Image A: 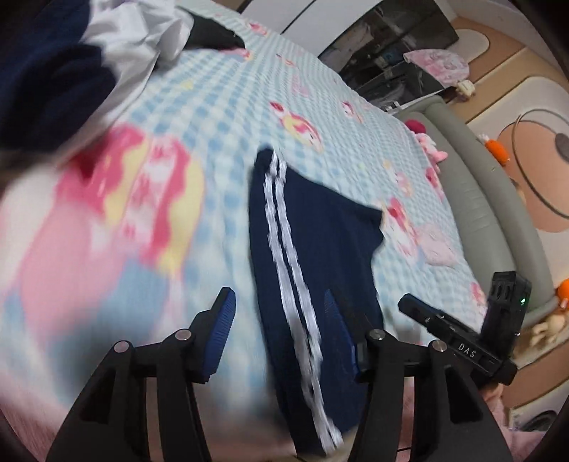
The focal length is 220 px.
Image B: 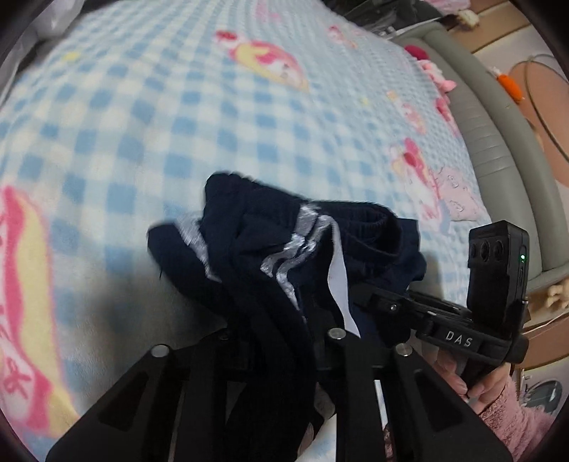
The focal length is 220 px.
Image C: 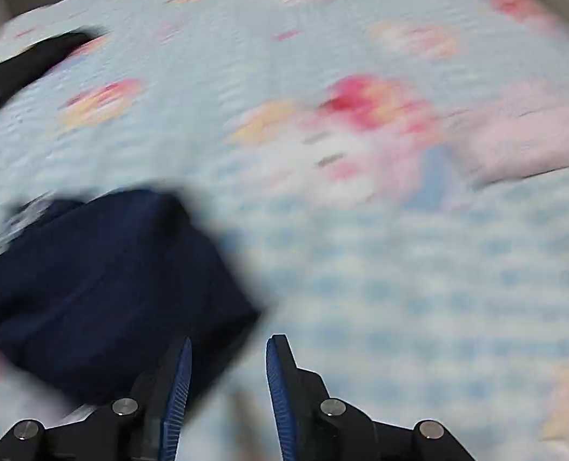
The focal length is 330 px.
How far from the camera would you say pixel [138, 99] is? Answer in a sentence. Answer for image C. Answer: From where the picture was taken, pixel [138, 99] is about 35.5 centimetres away.
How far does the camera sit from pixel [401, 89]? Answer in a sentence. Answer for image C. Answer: The z-distance from the camera to pixel [401, 89] is 34.1 centimetres.
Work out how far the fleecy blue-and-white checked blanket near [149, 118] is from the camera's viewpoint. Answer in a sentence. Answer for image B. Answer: Relative to the camera, the fleecy blue-and-white checked blanket near [149, 118] sits at a depth of 9.8 centimetres.
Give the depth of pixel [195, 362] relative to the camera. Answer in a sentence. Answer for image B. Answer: Relative to the camera, pixel [195, 362] sits at a depth of 6.4 centimetres.
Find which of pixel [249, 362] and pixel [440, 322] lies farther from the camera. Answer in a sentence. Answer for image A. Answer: Between pixel [249, 362] and pixel [440, 322], the object deeper in the scene is pixel [440, 322].
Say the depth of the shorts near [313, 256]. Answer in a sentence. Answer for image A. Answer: The range from the camera to the shorts near [313, 256] is 21.0 centimetres.
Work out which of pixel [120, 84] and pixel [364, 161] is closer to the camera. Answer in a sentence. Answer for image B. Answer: Of pixel [120, 84] and pixel [364, 161], the camera is closer to pixel [120, 84].
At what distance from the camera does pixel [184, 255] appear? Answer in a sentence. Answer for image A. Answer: Pixel [184, 255] has a depth from the camera of 13.1 centimetres.
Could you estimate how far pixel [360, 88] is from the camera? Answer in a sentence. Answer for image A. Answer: The depth of pixel [360, 88] is 172.5 centimetres.
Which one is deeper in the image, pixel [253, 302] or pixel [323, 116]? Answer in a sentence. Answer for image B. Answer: Checking pixel [323, 116] against pixel [253, 302], the farther from the camera turns out to be pixel [323, 116].
